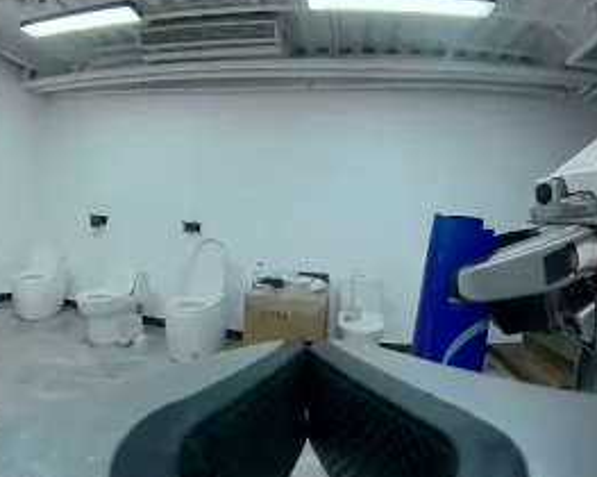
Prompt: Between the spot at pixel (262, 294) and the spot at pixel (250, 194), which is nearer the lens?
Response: the spot at pixel (262, 294)

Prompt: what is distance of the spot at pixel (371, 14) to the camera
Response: 2.51 m

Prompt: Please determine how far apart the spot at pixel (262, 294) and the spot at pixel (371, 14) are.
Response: 2.50 m

